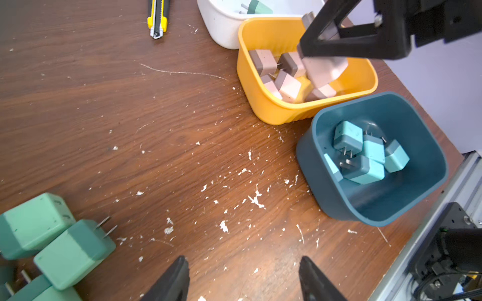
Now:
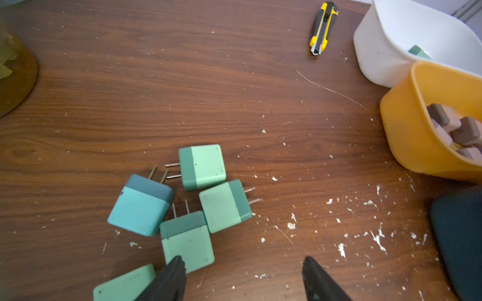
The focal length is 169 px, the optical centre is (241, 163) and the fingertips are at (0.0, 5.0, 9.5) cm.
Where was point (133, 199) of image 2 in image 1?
out of view
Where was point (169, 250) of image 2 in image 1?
out of view
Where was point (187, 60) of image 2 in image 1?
out of view
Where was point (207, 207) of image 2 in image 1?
[46, 267]
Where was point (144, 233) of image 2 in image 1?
out of view
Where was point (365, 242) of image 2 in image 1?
[245, 208]
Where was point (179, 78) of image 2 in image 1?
out of view
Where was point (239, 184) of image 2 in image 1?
[81, 225]
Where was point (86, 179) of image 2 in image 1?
out of view
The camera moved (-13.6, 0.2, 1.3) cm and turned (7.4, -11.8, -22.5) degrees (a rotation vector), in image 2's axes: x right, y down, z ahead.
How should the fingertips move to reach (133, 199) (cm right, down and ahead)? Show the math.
In image 1: out of view, so can't triangulate
Depth by eye ≈ 15.8 cm
Right of the camera ≈ -10.1 cm
Down from the camera ≈ 3.2 cm
Offset = (right, down, depth) − fingertips = (-10.1, 3.2, 15.8) − (0.0, 5.0, 9.5) = (-10.1, -1.8, 6.3) cm
If I closed now, would that point be between the fingertips? no
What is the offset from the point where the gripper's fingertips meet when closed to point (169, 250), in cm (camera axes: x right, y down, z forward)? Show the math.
In image 1: out of view, so can't triangulate
Depth by eye ≈ 14.9 cm
Right of the camera ≈ -6.3 cm
Down from the camera ≈ 7.1 cm
Offset = (right, down, depth) − fingertips = (-6.3, 7.1, 14.9) − (0.0, 5.0, 9.5) = (-6.3, 2.1, 5.4) cm
If I closed now, would that point be between the fingertips? no
